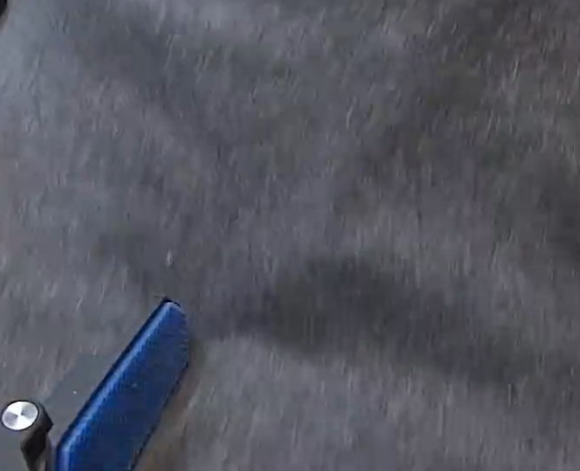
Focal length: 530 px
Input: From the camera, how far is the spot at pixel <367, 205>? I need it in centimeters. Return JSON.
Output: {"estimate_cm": 12.0}
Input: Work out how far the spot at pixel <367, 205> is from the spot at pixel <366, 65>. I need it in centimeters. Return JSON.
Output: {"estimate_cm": 3.5}
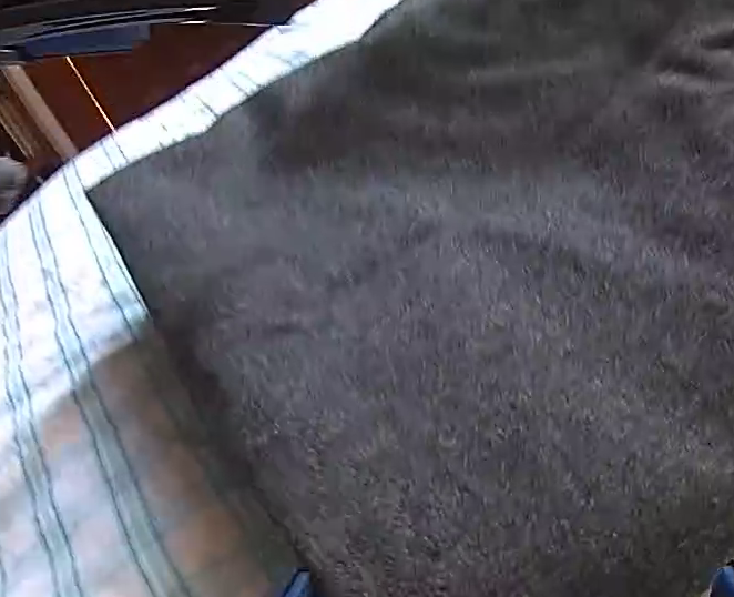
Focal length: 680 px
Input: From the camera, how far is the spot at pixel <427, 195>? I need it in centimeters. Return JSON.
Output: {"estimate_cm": 19.9}
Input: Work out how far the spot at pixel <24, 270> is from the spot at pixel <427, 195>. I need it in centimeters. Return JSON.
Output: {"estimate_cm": 30.0}
